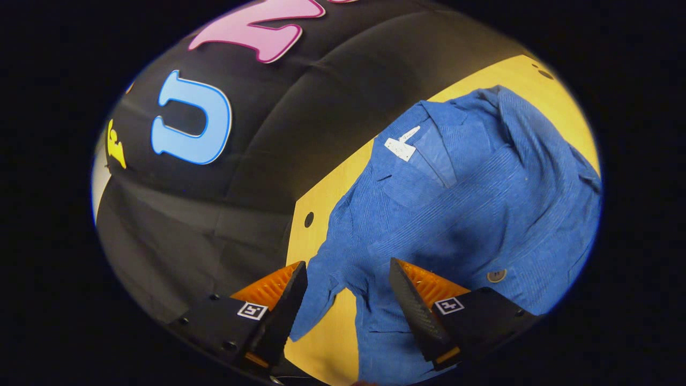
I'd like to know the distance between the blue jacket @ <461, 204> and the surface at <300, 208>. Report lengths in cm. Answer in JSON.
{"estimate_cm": 52.1}
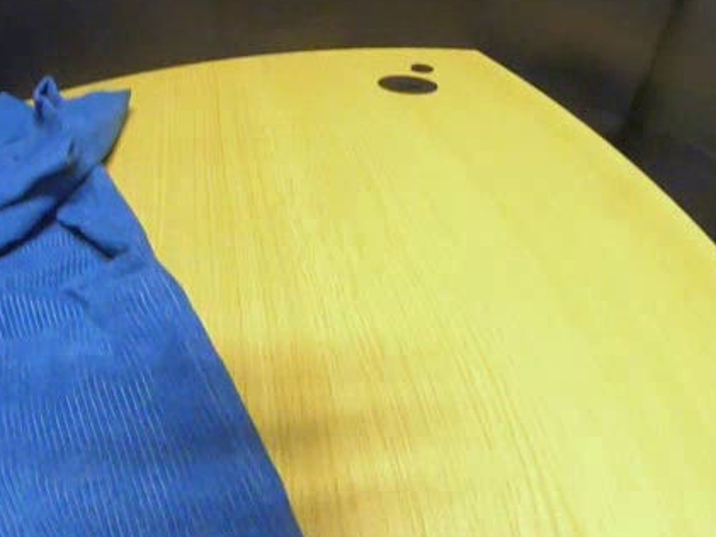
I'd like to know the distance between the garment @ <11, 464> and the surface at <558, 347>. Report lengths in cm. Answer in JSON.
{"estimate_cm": 25.7}
